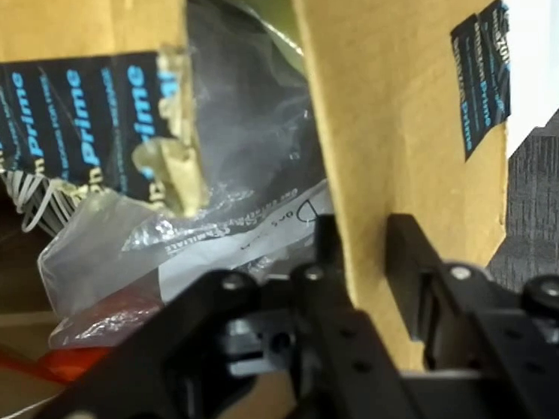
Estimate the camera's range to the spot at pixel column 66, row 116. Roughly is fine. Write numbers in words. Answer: one hundred fifty-four millimetres
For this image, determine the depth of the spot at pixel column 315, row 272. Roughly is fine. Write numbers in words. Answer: one hundred twenty-nine millimetres
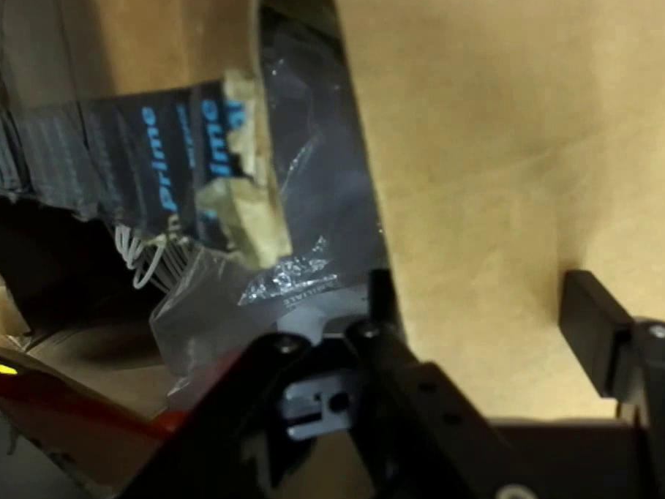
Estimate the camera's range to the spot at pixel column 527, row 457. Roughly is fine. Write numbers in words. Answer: eighty-five millimetres
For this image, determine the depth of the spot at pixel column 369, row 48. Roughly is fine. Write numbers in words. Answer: one hundred nineteen millimetres
